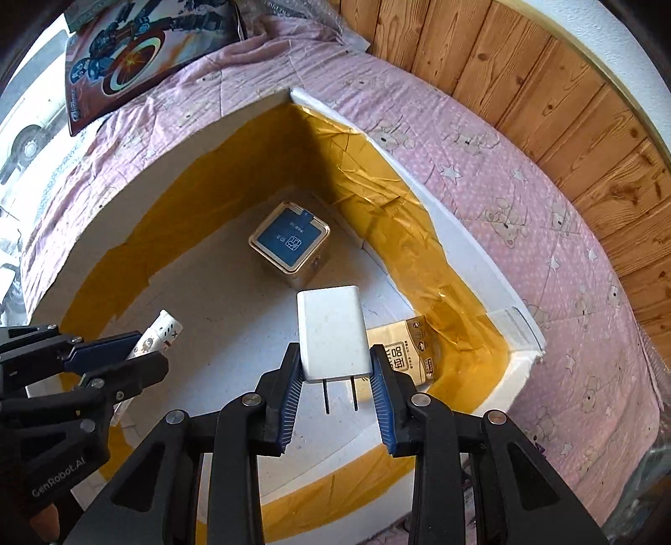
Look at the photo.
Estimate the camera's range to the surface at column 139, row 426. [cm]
Looking through the camera, the surface at column 139, row 426 is about 16.6 centimetres away.
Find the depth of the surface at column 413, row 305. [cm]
The camera sees the surface at column 413, row 305 at a depth of 19.5 centimetres.
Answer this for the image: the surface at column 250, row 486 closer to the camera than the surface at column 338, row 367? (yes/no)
Yes
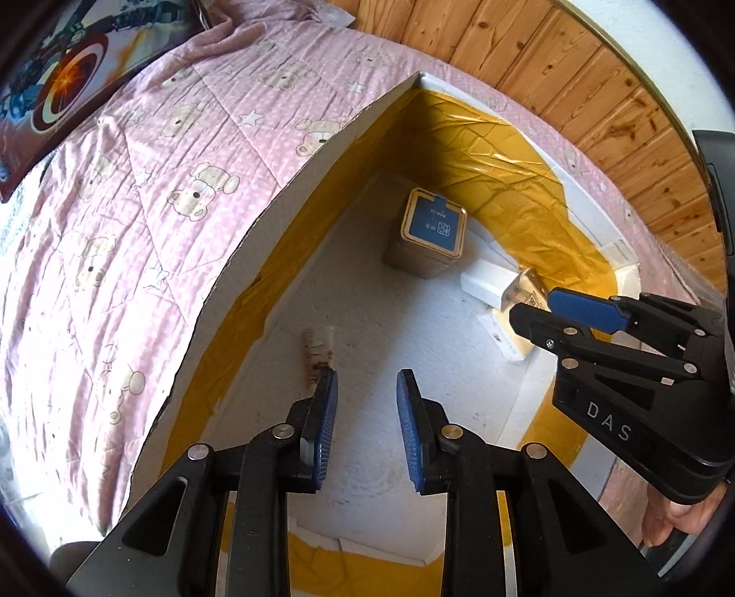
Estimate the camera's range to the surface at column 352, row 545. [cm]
Looking through the camera, the surface at column 352, row 545 is about 17.1 centimetres away.
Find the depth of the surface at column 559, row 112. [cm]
The camera sees the surface at column 559, row 112 at a depth of 31.8 centimetres.
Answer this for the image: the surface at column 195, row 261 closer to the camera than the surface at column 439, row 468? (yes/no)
No
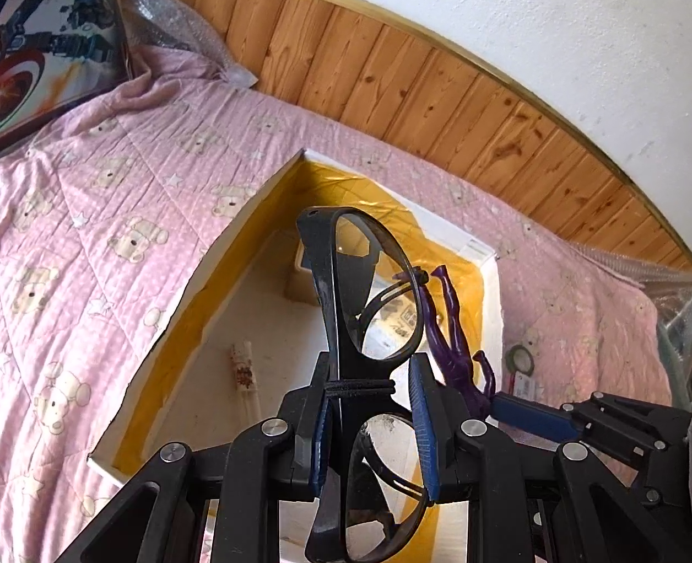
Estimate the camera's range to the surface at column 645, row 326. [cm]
Looking through the camera, the surface at column 645, row 326 is about 64.5 centimetres away.
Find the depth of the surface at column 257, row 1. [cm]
The camera sees the surface at column 257, row 1 at a depth of 43.4 centimetres.
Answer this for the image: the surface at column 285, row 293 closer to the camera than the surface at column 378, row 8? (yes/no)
Yes
